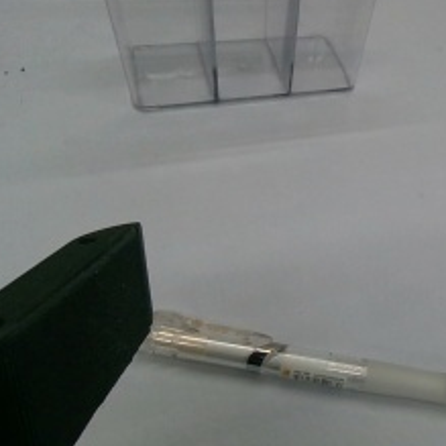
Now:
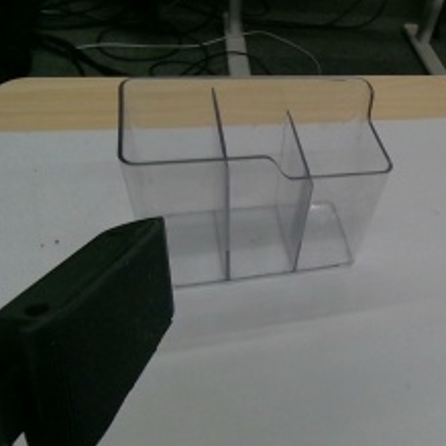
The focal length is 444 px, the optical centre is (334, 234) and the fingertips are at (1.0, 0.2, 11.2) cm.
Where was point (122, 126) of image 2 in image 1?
out of view
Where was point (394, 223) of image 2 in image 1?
[392, 60]
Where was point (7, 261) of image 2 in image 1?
out of view
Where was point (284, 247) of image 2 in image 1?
[276, 75]
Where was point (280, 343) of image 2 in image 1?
[277, 159]
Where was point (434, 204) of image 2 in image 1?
[434, 43]
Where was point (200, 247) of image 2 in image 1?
[186, 73]
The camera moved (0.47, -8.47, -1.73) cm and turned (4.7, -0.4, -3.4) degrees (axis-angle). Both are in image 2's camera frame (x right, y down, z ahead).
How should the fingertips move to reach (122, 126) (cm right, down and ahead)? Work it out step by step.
In image 1: out of view, so can't triangulate
Depth: about 19.3 cm
Right of the camera = (x - centre x) * depth / focal length = (122 - 334) * 19.3 / 444 = -9.2 cm
Down from the camera = (y - centre y) * depth / focal length = (126 - 234) * 19.3 / 444 = -4.7 cm
From the fingertips = (right, down, depth) - fingertips = (-9.2, -4.7, 19.3) - (1.0, 0.2, 11.2) = (-10.2, -4.9, 8.1) cm
Between the fingers? no
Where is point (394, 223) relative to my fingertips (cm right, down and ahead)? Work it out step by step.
In image 1: (392, 60)
Lens distortion: small
Without the rotation = (392, 60) rotated by (-4.7, 0.4, 3.4) degrees = (402, 104)
Parallax in y = 104 - 223 = -119 px
Pixels from centre = 104 - 234 = -130 px
Depth = (focal length * move down - pixels from centre * move ahead) / parallax = (444 * (-8.47) - (-130) * (-1.73)) / (-119) = (-3760.68 - 224.9) / (-119) = -3985.58 / (-119) = 33.5 cm
Right of the camera = (x - centre x) * depth / focal length = (394 - 334) * 33.5 / 444 = 4.5 cm
Down from the camera = (y - centre y) * depth / focal length = (223 - 234) * 33.5 / 444 = -0.8 cm
From the fingertips = (right, down, depth) - fingertips = (4.5, -0.8, 33.5) - (1.0, 0.2, 11.2) = (3.5, -1.0, 22.3) cm
Between the fingers? no
